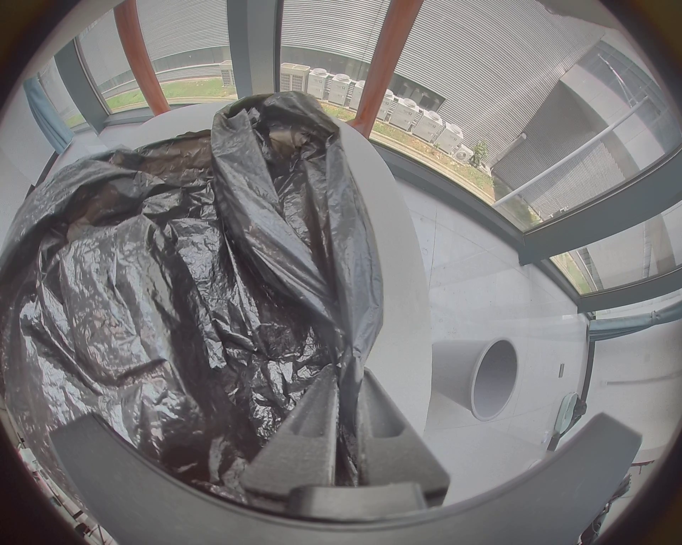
What's the extra depth of the spot at pixel (474, 301) beyond the spot at pixel (383, 130)? Report lengths in mm. Format: JSON
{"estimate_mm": 100}

Check whether the spot at pixel (456, 137) lies at a greater depth than the spot at pixel (452, 184). Format: JSON
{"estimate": false}

Estimate the camera's range to the spot at pixel (423, 242). Report lengths in mm. Format: JSON
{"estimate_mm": 661}

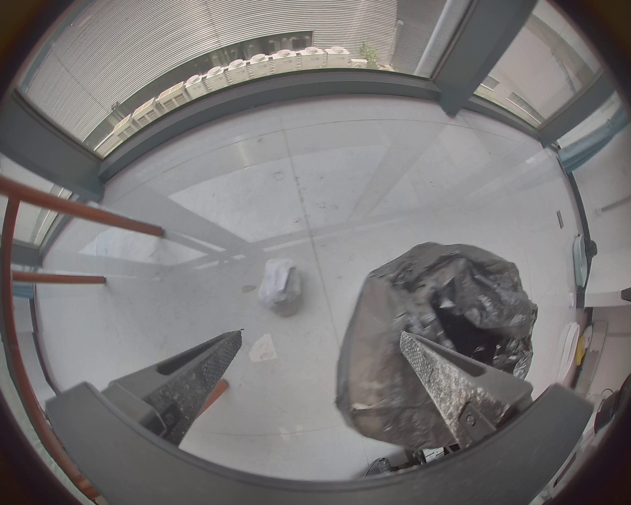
Estimate the camera's range to the spot at pixel (434, 272). Report lengths in mm. Format: JSON
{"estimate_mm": 132}

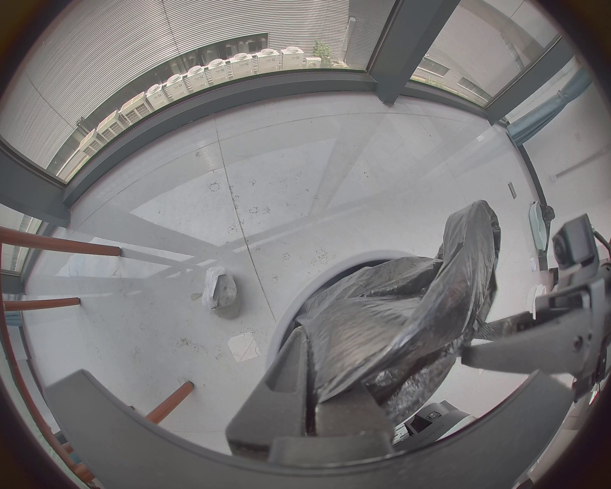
Estimate the camera's range to the spot at pixel (210, 215). Report lengths in mm. Format: JSON
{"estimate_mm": 363}

